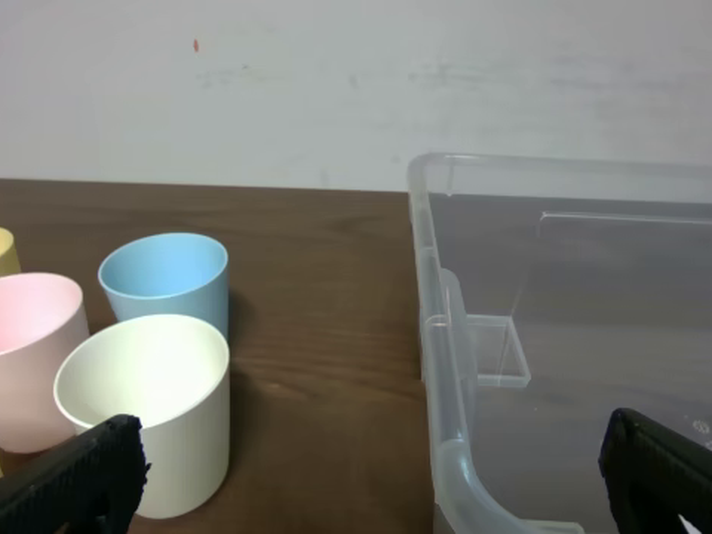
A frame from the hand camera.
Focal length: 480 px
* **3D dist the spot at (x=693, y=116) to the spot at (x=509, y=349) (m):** 0.389
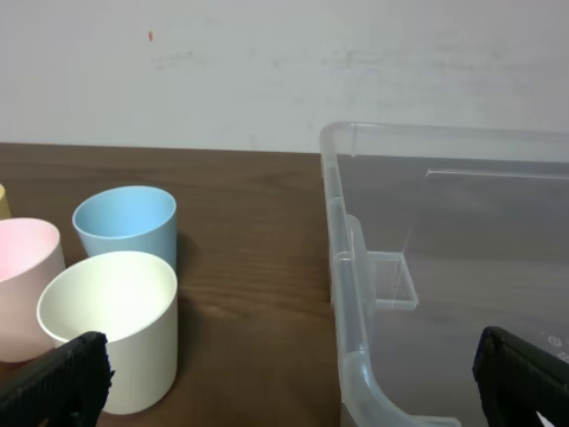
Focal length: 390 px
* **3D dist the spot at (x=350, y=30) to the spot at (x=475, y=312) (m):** 0.374
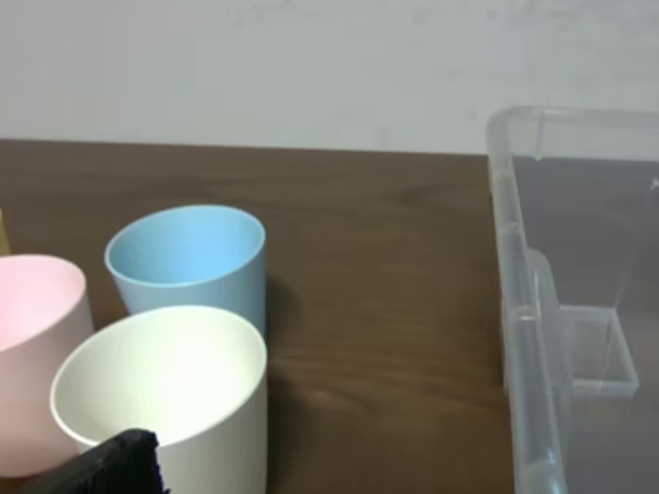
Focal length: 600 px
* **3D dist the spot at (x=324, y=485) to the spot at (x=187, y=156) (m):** 0.418
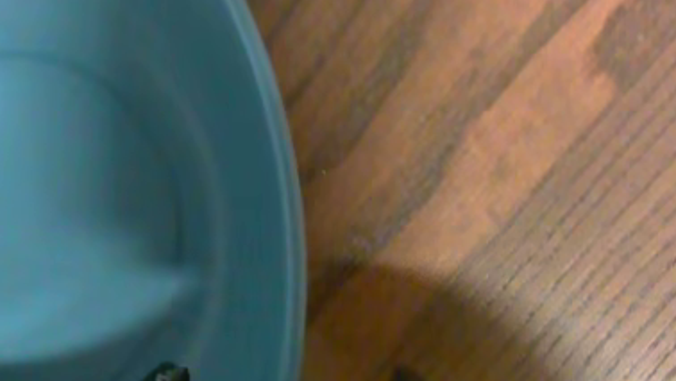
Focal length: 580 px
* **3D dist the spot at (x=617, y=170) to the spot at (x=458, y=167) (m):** 0.034
